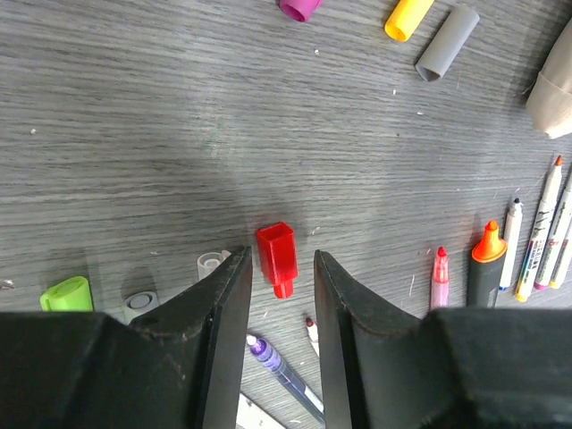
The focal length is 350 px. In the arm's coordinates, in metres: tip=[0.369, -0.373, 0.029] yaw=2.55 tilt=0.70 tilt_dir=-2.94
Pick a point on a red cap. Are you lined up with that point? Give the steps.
Red cap: at (277, 248)
Spot straight below the gripper: (280, 255)
Offset right in the image ≈ -0.003 m
Offset up in the image ≈ 0.006 m
Image right, in the arm's axes = (cos(yaw), sin(yaw)) = (cos(2.55), sin(2.55)) = (-0.830, 0.558)
Image up, in the arm's axes = (-sin(yaw), cos(yaw)) = (-0.558, -0.830)
Move = offset right × image right + offset up × image up = -0.003 × (-0.830, 0.558) + 0.006 × (-0.558, -0.830) = (-0.001, -0.007) m
Target = tip + move = (0.369, -0.373) + (-0.001, -0.007) = (0.368, -0.380) m
Length of the move = √((-0.001)² + (-0.007)²) = 0.007 m
Lined up (within 0.02 m)? 0.007 < 0.02, so yes
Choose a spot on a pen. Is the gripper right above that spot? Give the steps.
Pen: at (545, 214)
Spot straight below the gripper: (280, 255)
Offset right in the image ≈ 0.231 m
Offset up in the image ≈ -0.026 m (measured in the arm's xy plane; from this camera angle, the point appears above the landing spot)
Image right, in the arm's axes = (cos(yaw), sin(yaw)) = (cos(2.55), sin(2.55)) = (-0.830, 0.558)
Image up, in the arm's axes = (-sin(yaw), cos(yaw)) = (-0.558, -0.830)
Move = offset right × image right + offset up × image up = 0.231 × (-0.830, 0.558) + (-0.026) × (-0.558, -0.830) = (-0.177, 0.150) m
Target = tip + move = (0.369, -0.373) + (-0.177, 0.150) = (0.192, -0.223) m
Length of the move = √((-0.177)² + 0.150²) = 0.232 m
Lined up (within 0.02 m)? 0.232 ≥ 0.02, so no
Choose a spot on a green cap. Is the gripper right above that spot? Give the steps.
Green cap: at (70, 295)
Spot straight below the gripper: (280, 255)
Offset right in the image ≈ -0.078 m
Offset up in the image ≈ 0.007 m (measured in the arm's xy plane; from this camera angle, the point appears below the landing spot)
Image right, in the arm's axes = (cos(yaw), sin(yaw)) = (cos(2.55), sin(2.55)) = (-0.830, 0.558)
Image up, in the arm's axes = (-sin(yaw), cos(yaw)) = (-0.558, -0.830)
Move = offset right × image right + offset up × image up = -0.078 × (-0.830, 0.558) + 0.007 × (-0.558, -0.830) = (0.061, -0.049) m
Target = tip + move = (0.369, -0.373) + (0.061, -0.049) = (0.430, -0.422) m
Length of the move = √(0.061² + (-0.049)²) = 0.078 m
Lined up (within 0.02 m)? 0.078 ≥ 0.02, so no
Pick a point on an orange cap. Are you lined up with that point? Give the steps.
Orange cap: at (492, 248)
Spot straight below the gripper: (280, 255)
Offset right in the image ≈ 0.156 m
Offset up in the image ≈ -0.034 m
Image right, in the arm's axes = (cos(yaw), sin(yaw)) = (cos(2.55), sin(2.55)) = (-0.830, 0.558)
Image up, in the arm's axes = (-sin(yaw), cos(yaw)) = (-0.558, -0.830)
Move = offset right × image right + offset up × image up = 0.156 × (-0.830, 0.558) + (-0.034) × (-0.558, -0.830) = (-0.111, 0.115) m
Target = tip + move = (0.369, -0.373) + (-0.111, 0.115) = (0.258, -0.258) m
Length of the move = √((-0.111)² + 0.115²) = 0.160 m
Lined up (within 0.02 m)? 0.160 ≥ 0.02, so no
